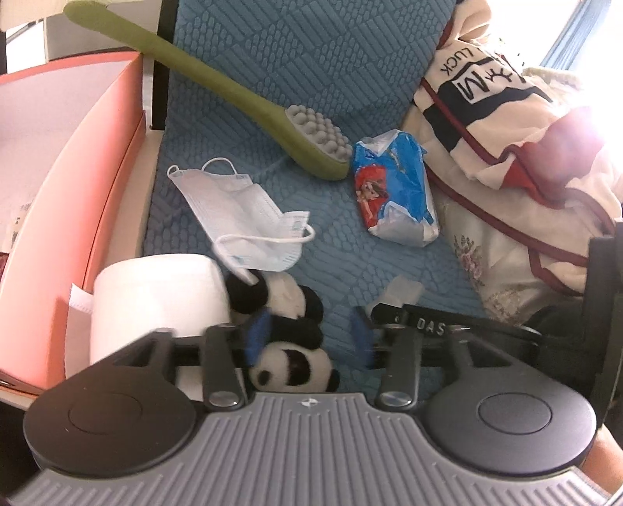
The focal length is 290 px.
Question: Compute the norm of the vector from the tissue roll located at (156, 296) to the salmon-orange panel located at (74, 164). [cm] No need to be exact. Write numbers in words.
Answer: twelve centimetres

Question: Now find how far the blue-teal quilted cover located at (319, 70) is from the pale floral-printed cloth located at (479, 269). [cm] No need to be exact. Write numbers in words.
Answer: thirty-three centimetres

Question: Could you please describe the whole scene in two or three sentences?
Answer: A dark gripper reaches over a blue quilted surface holding several everyday items, including a long-handled green brush, a white face mask, a blue and red packet, a white roll and black-and-white panda plushies. A salmon-coloured object stands on the left, and cream fabric with dark red trim is bunched up on the right. Bright light comes in from the upper right.

Question: Please report the distance between the lens and the blue-teal quilted cover located at (319, 70). [cm] No need to be exact. Write numbers in words.
Answer: thirty-four centimetres

Question: The tissue roll located at (156, 296) — depth? [cm] No need to be exact. Write numbers in words.
Answer: thirteen centimetres

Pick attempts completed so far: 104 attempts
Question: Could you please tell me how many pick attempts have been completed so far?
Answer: 104 attempts

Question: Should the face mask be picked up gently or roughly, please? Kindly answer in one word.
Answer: Gently

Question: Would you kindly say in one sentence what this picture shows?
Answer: It shows a gripper's view of household items and panda plushies on a blue quilted surface, with cream fabric to the right.

